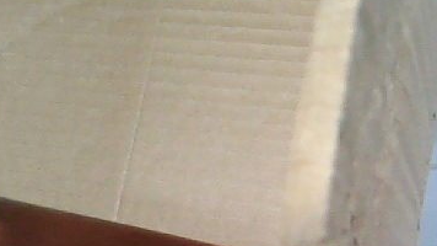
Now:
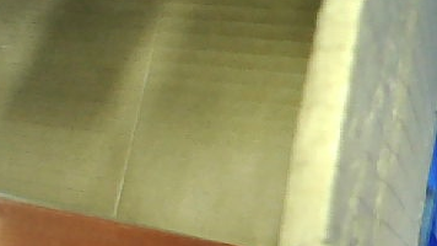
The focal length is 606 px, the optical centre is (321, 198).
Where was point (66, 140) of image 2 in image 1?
[64, 144]
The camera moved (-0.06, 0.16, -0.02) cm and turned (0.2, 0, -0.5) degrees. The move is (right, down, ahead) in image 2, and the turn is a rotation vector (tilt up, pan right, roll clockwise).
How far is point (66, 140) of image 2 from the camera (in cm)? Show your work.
Match in image 1: (64, 144)
Lens distortion: small
Corrected for the turn = (64, 144) rotated by (-0.2, 0, 0.5) degrees = (65, 144)
Parallax in y = 144 - 140 = 4 px, too small to triangulate
Depth by eye ≈ 32.7 cm
